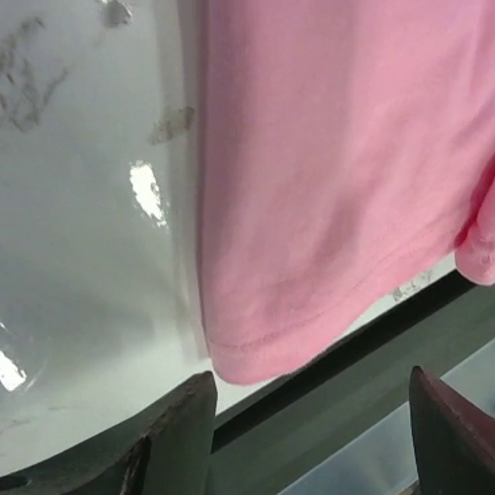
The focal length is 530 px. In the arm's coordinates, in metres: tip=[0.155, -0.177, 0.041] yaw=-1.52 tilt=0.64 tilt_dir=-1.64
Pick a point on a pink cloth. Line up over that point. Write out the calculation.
Pink cloth: pixel (392, 132)
Spot straight below the gripper: (258, 323)
Offset right in the picture ≈ 0.052 m
Offset up in the picture ≈ 0.042 m
Picture right, in the arm's axes = (cos(yaw), sin(yaw)) = (cos(-1.52), sin(-1.52)) = (0.051, -0.999)
Picture up, in the arm's axes = (-sin(yaw), cos(yaw)) = (0.999, 0.051)
Move = offset right × picture right + offset up × picture up = 0.052 × (0.051, -0.999) + 0.042 × (0.999, 0.051) = (0.045, -0.050) m
Target = tip + move = (0.155, -0.177) + (0.045, -0.050) = (0.200, -0.227) m
Length of the move = √(0.045² + (-0.050)²) = 0.067 m
Lined up before moving (within 0.02 m)? 0.067 ≥ 0.02, so no
